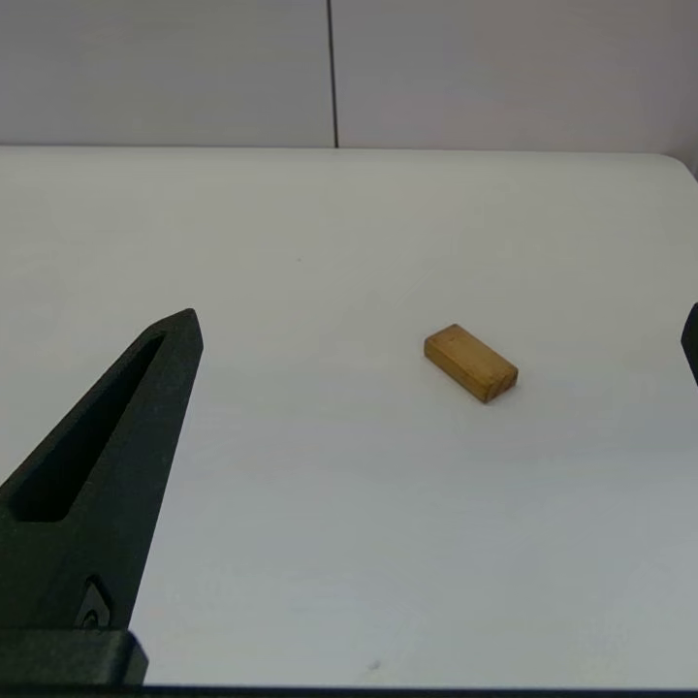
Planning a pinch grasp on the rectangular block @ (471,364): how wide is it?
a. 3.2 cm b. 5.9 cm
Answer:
a. 3.2 cm
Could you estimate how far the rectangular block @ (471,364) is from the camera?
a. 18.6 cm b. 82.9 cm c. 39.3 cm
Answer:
c. 39.3 cm
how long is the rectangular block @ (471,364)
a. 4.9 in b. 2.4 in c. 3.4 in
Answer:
b. 2.4 in
